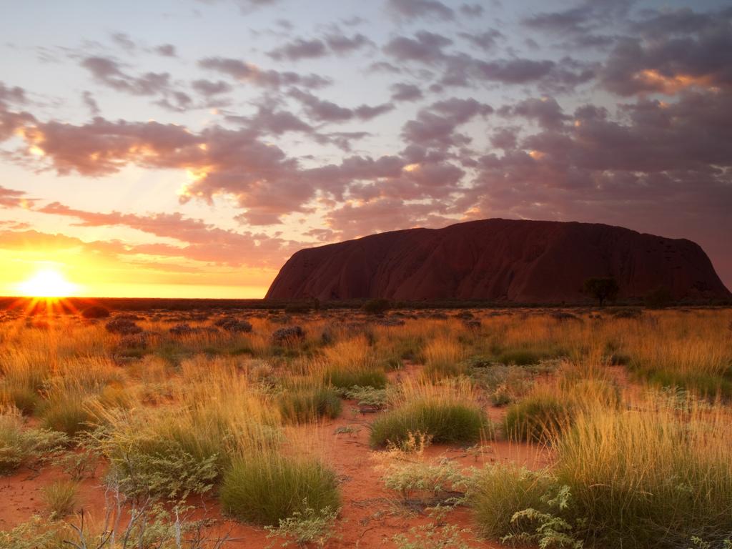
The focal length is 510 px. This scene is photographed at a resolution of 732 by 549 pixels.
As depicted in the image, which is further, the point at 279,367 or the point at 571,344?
the point at 571,344

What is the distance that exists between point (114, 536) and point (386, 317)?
30.1m

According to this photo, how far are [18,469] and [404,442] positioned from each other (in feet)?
14.3

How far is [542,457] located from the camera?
5.54 metres

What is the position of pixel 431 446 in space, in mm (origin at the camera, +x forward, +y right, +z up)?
(6402, 816, -2144)

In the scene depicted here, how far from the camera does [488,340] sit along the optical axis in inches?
695

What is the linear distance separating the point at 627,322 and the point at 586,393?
16.9m

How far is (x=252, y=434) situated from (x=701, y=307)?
178 ft

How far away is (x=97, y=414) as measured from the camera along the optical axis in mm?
7113

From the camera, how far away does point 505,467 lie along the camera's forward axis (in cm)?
439

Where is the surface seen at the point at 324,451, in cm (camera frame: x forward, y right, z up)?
(534, -43, -184)

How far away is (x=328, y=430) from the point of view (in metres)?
7.29

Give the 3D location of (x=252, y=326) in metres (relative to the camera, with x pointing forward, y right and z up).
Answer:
(25.25, -5.57, -2.55)

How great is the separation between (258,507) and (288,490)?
0.29 m

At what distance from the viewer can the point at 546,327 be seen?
21.4 metres

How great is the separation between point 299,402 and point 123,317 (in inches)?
1178

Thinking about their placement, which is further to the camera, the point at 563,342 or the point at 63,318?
the point at 63,318

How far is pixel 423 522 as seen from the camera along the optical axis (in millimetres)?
4258

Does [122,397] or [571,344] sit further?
[571,344]

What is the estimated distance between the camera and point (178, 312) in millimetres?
50719

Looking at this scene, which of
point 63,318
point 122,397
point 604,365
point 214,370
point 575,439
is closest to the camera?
point 575,439

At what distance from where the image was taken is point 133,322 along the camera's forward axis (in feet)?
80.5

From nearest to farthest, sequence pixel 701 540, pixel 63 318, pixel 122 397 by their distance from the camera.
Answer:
pixel 701 540 → pixel 122 397 → pixel 63 318
